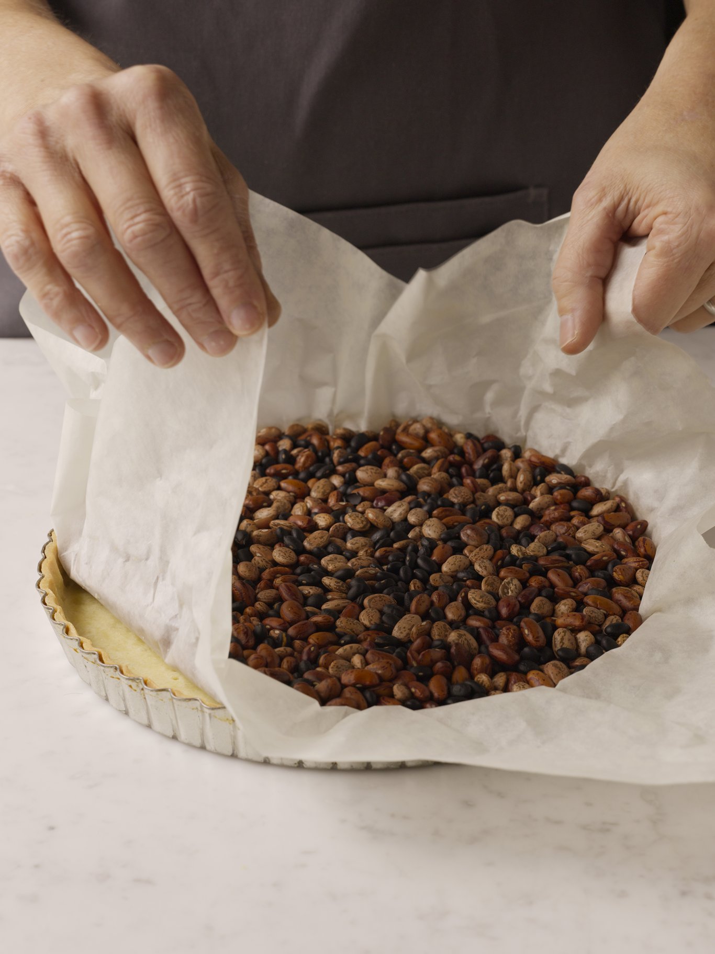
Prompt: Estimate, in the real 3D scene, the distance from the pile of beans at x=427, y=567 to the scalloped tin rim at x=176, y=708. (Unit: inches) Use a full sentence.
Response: The direct distance between the pile of beans at x=427, y=567 and the scalloped tin rim at x=176, y=708 works out to 5.1 inches.

